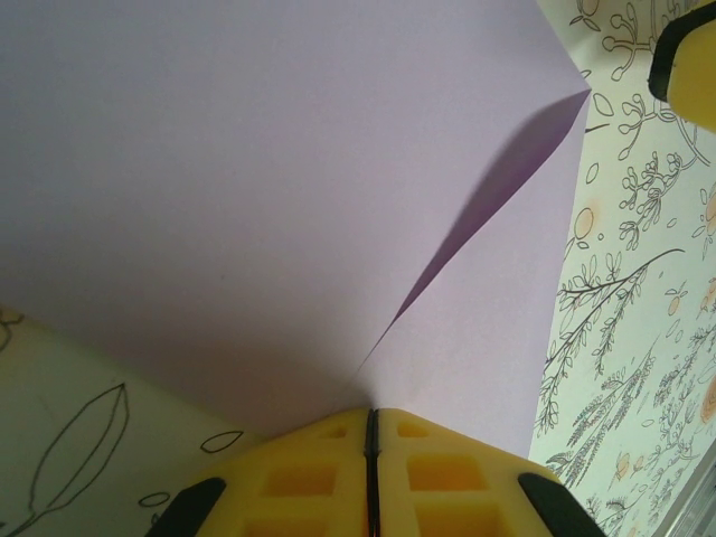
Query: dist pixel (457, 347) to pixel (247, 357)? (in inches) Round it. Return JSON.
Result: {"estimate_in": 2}
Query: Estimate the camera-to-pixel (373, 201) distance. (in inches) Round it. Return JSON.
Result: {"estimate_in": 3}
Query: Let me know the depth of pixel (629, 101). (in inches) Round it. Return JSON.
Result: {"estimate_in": 5}
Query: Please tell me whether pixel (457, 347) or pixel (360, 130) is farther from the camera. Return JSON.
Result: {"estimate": "pixel (457, 347)"}
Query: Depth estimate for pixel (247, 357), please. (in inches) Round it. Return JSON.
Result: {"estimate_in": 3}
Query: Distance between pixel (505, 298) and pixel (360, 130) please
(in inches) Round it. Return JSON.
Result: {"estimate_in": 2}
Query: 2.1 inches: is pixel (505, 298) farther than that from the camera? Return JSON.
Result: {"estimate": true}
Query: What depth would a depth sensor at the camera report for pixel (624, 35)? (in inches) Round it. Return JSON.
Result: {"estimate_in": 4}
